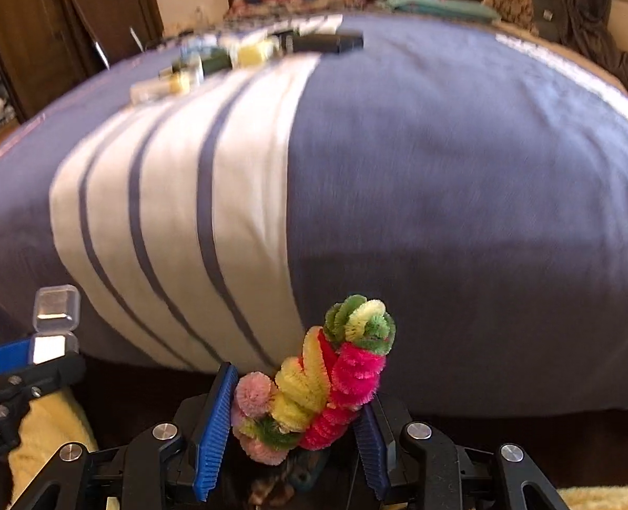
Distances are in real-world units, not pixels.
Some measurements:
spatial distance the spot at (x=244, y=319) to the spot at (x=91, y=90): 0.694 metres.
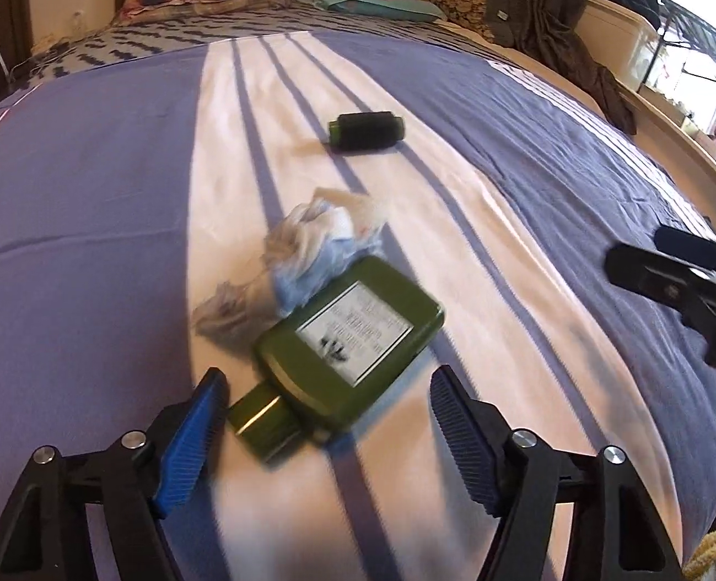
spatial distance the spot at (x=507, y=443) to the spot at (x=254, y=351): 0.078 metres.
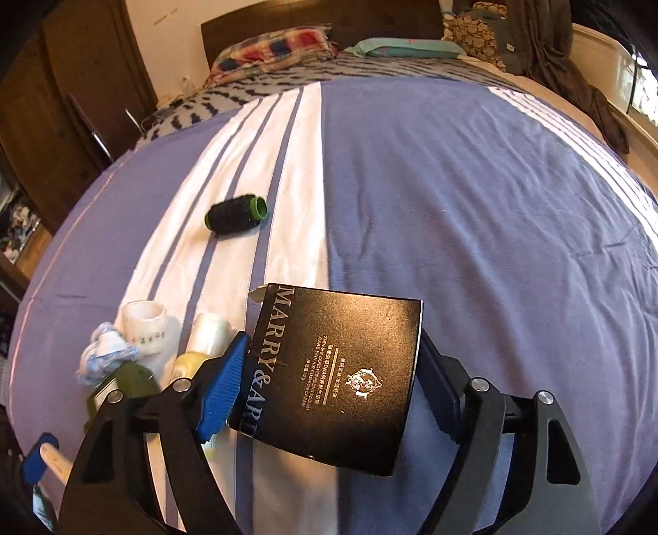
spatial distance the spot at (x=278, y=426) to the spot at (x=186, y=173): 0.363 metres.
